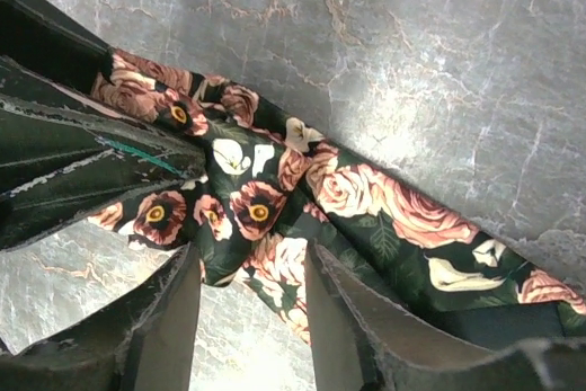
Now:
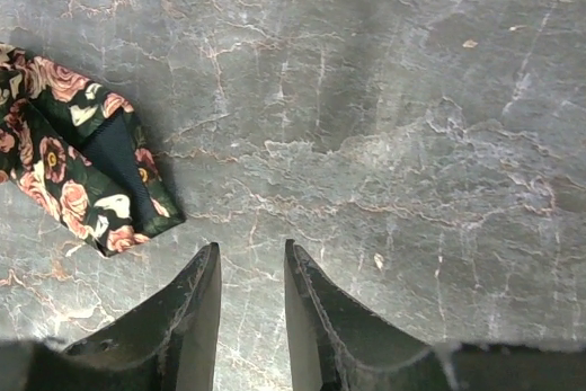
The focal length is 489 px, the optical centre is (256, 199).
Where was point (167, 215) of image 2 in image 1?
moved
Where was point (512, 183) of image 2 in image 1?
out of view
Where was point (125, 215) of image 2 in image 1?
moved
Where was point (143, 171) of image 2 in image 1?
moved
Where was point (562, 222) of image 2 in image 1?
out of view
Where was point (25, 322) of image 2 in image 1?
hidden
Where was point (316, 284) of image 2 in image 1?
on the gripper
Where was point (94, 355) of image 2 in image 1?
on the gripper
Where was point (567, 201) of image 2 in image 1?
out of view
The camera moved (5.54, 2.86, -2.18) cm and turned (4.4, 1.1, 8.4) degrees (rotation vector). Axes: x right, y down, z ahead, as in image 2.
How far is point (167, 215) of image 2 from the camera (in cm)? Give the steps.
Match in image 1: it moved, so can't triangulate
Depth by eye ~ 20.8 cm
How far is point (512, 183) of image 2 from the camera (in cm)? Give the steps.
Match in image 1: out of view, so can't triangulate
Depth by eye ~ 14.3 cm
